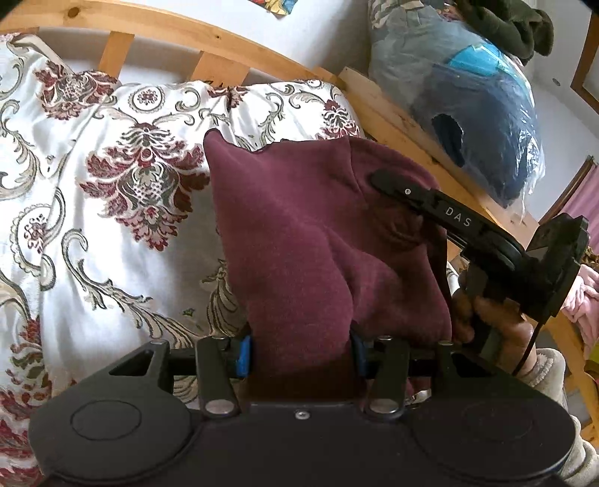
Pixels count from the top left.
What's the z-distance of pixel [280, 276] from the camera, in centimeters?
14.3 centimeters.
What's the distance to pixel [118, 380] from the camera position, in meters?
0.062 meters.
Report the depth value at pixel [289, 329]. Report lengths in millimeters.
131 millimeters.
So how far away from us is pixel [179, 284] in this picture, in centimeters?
25.2 centimeters.
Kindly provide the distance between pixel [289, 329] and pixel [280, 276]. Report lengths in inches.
1.1 inches.
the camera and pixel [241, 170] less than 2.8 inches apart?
No.
